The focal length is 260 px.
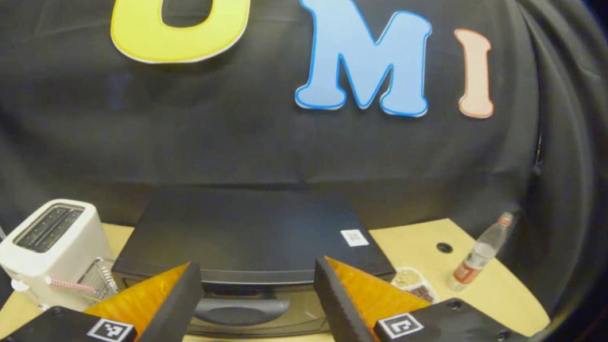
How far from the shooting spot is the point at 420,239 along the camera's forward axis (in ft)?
2.208

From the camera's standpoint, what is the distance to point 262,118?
20.34 inches

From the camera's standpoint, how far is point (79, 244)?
269 mm

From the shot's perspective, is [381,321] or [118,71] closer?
[381,321]

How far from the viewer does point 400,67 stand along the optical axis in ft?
1.827

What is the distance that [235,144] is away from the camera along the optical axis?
52.5 centimetres

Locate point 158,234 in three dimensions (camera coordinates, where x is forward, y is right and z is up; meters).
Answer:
(0.285, -0.185, -0.100)

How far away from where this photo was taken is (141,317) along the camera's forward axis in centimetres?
7.5

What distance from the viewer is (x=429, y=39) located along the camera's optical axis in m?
0.548

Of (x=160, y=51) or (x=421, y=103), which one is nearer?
(x=160, y=51)

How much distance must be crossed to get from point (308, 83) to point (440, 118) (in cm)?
40.7

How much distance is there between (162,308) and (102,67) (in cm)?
53.6

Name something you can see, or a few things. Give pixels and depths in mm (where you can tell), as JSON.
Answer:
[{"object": "white toaster", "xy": [48, 251], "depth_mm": 203}, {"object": "black electric oven", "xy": [244, 236], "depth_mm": 323}, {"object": "bottle", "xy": [478, 251]}]

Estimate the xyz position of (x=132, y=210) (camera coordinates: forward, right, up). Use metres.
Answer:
(0.531, -0.426, -0.126)

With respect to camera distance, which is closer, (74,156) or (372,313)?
(372,313)

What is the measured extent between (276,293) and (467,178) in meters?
0.801

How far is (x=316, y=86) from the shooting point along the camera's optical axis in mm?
519

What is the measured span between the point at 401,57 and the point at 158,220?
2.142 ft
